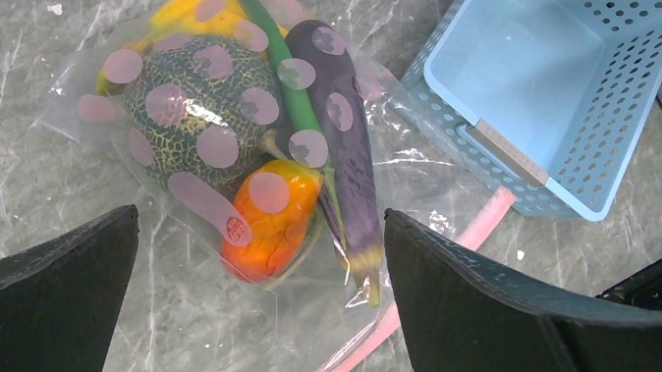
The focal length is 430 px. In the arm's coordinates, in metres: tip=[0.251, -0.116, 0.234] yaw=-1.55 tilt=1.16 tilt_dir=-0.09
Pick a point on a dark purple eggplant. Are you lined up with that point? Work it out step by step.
Dark purple eggplant: pixel (313, 41)
Spot straight below the gripper: (202, 251)
Gap right in the picture ≈ 0.059 m
Gap up in the picture ≈ 0.140 m
Picture right, in the arm's axes = (cos(yaw), sin(yaw)) = (cos(-1.55), sin(-1.55)) = (0.021, -1.000)
Picture up, in the arm's axes = (-sin(yaw), cos(yaw)) = (1.000, 0.021)
Move = gap right × picture right + gap up × picture up = 0.059 × (0.021, -1.000) + 0.140 × (1.000, 0.021) = (0.141, -0.056) m
Target = tip + move = (0.251, -0.116) + (0.141, -0.056) = (0.392, -0.172) m
Distance to move = √(0.141² + (-0.056)²) = 0.152 m
Lined up (within 0.02 m)? 0.152 ≥ 0.02, so no
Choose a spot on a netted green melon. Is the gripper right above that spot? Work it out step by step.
Netted green melon: pixel (203, 92)
Spot straight below the gripper: (202, 251)
Gap right in the picture ≈ -0.015 m
Gap up in the picture ≈ 0.087 m
Picture right, in the arm's axes = (cos(yaw), sin(yaw)) = (cos(-1.55), sin(-1.55)) = (0.021, -1.000)
Picture up, in the arm's axes = (-sin(yaw), cos(yaw)) = (1.000, 0.021)
Move = gap right × picture right + gap up × picture up = -0.015 × (0.021, -1.000) + 0.087 × (1.000, 0.021) = (0.087, 0.017) m
Target = tip + move = (0.251, -0.116) + (0.087, 0.017) = (0.338, -0.099) m
Distance to move = √(0.087² + 0.017²) = 0.089 m
Lined up (within 0.02 m)? 0.089 ≥ 0.02, so no
